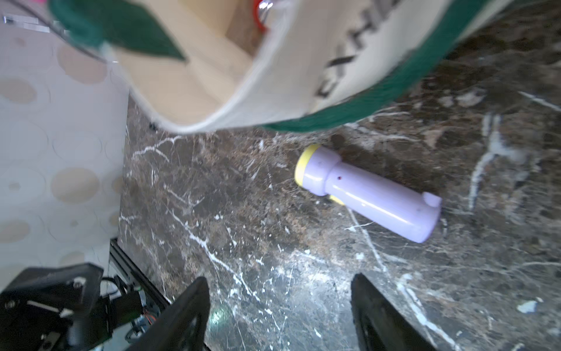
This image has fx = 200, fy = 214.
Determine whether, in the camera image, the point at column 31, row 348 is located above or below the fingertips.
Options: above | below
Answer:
below
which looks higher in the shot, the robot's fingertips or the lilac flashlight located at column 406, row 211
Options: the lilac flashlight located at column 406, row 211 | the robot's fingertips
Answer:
the lilac flashlight located at column 406, row 211
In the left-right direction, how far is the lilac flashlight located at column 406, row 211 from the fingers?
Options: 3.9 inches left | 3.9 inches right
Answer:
3.9 inches right
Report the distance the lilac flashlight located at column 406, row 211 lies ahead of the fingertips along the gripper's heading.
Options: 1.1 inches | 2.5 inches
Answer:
2.5 inches
